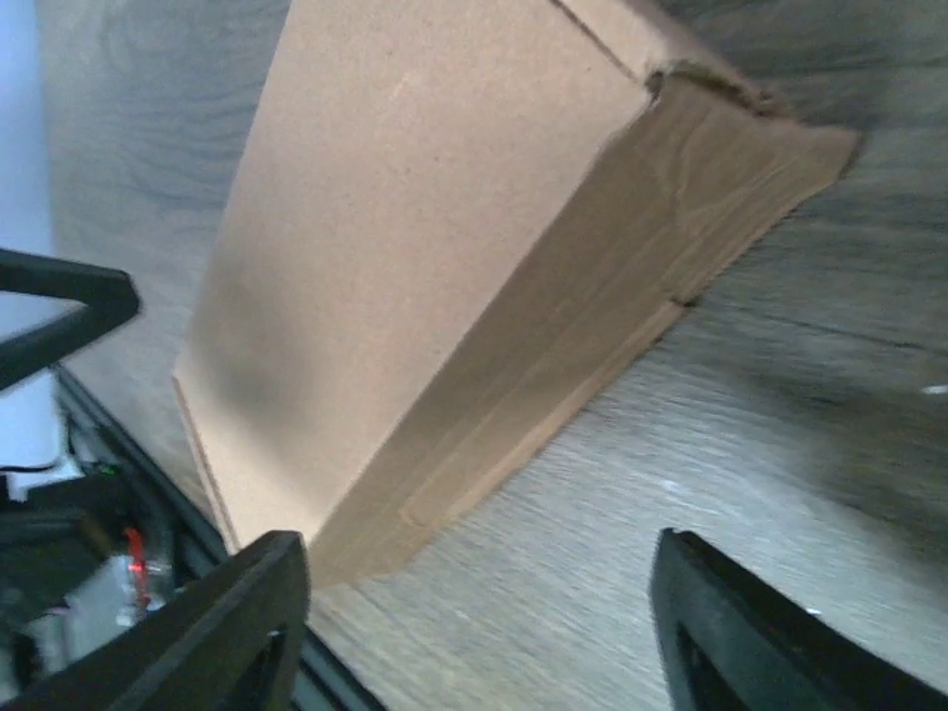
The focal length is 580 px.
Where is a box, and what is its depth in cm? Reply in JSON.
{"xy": [489, 193], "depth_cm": 9.1}
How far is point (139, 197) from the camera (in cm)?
37.0
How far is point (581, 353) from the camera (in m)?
0.123
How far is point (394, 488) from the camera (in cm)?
14.2
